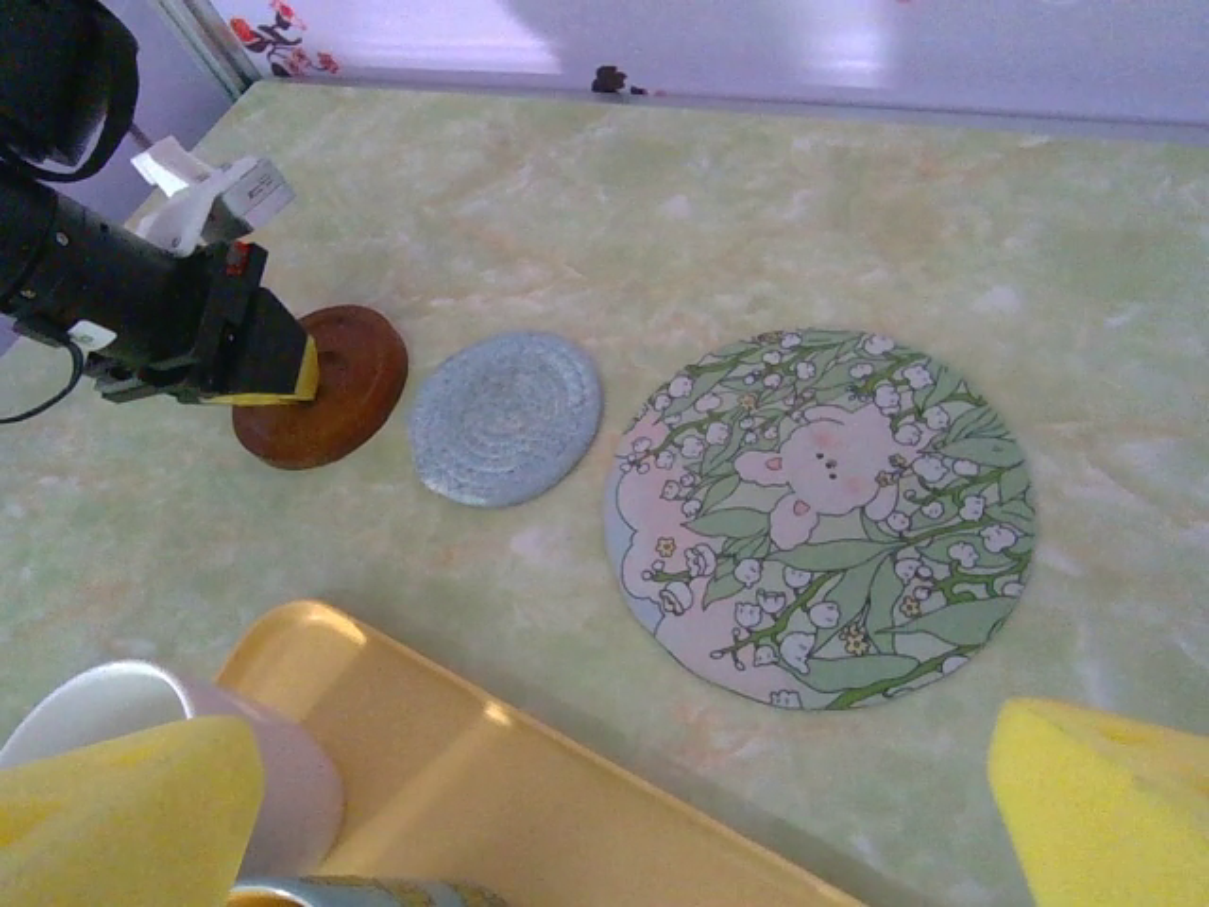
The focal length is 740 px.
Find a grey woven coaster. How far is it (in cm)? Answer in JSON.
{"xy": [505, 418], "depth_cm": 38.0}
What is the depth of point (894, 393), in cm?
33.3
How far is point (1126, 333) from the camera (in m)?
0.319
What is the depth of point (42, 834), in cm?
6.4
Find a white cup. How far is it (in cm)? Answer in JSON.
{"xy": [284, 756], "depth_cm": 26.5}
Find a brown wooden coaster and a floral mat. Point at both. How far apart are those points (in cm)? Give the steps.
Brown wooden coaster: at (350, 388), depth ~ 41.0 cm
Floral mat: at (822, 511), depth ~ 31.5 cm
Offset in the image plane ~ 24.4 cm
Depth offset = 41.0 - 31.5 = 9.5 cm
Straight-line distance = sqrt(offset in the image plane**2 + depth offset**2) = sqrt(24.4**2 + 9.5**2) = 26.2 cm
